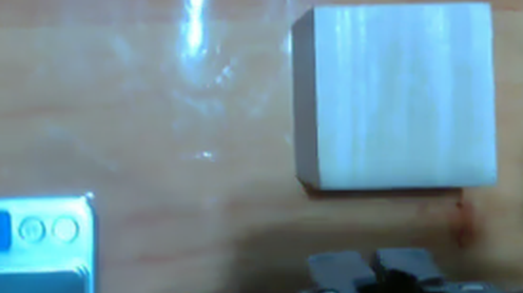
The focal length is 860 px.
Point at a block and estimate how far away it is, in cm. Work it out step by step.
Position in the image: (392, 59)
Edge pixels: (391, 6), (396, 187)
Size in pixels = √((396 - 391)² + (187 - 6)²) = 181 px
Physical size ≈ 5.9 cm
Depth = focal length · physical size / size in pixels = 860 · 5.9 / 181 = 28.0 cm
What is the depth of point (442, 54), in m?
0.284
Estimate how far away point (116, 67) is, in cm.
33.9
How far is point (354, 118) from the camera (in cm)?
28.2
